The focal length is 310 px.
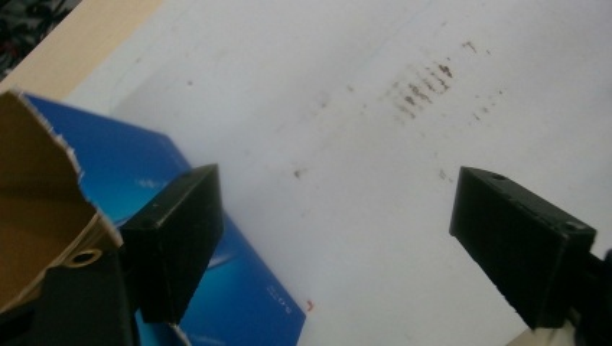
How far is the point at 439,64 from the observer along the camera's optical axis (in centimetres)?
31.0

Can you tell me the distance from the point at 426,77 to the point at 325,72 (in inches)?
3.98

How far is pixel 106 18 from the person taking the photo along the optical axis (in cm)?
37.7

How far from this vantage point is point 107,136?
23.0 centimetres

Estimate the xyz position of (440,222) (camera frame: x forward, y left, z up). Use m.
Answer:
(0.306, -0.132, -0.049)

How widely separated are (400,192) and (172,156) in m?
0.229

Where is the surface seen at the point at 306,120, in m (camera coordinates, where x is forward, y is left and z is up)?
(0.324, 0.000, 0.055)

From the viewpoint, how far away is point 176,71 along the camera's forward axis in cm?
34.5

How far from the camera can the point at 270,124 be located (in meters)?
0.329

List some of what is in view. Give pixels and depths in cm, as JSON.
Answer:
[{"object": "brown smudges", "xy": [422, 81], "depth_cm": 31.2}, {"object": "blue box", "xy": [146, 189], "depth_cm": 22.4}]

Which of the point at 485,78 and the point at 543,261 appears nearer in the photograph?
the point at 543,261

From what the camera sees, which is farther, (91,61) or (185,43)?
(91,61)

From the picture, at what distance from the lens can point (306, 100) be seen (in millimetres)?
325

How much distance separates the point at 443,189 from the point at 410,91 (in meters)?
0.103

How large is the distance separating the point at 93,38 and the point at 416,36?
1.233ft

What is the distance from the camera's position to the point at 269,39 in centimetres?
33.3

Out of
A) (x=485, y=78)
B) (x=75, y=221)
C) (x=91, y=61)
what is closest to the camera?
(x=75, y=221)

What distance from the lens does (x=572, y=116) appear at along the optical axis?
0.294 metres
